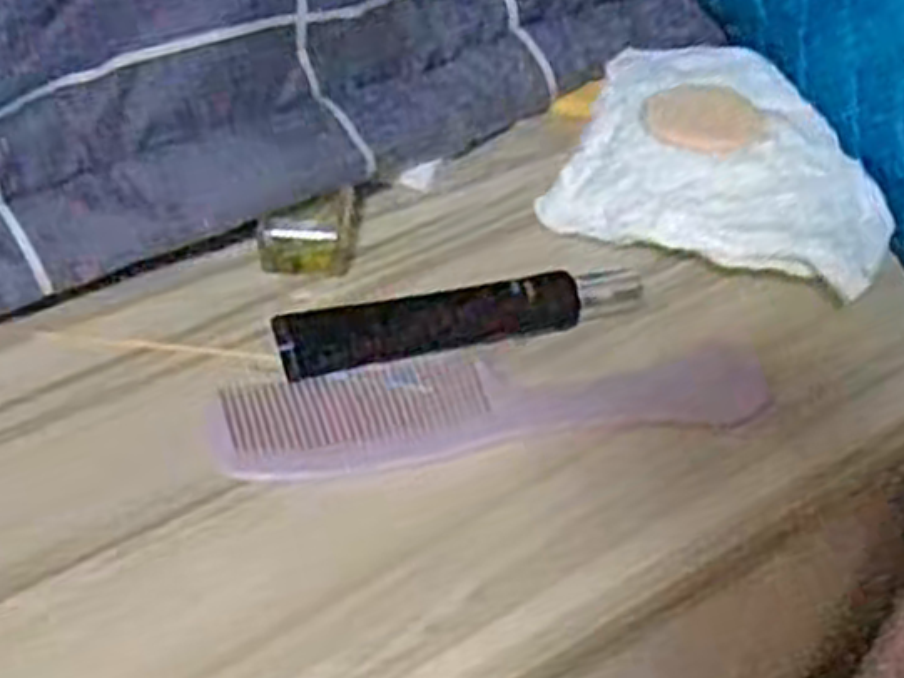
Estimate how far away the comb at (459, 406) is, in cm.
48.0
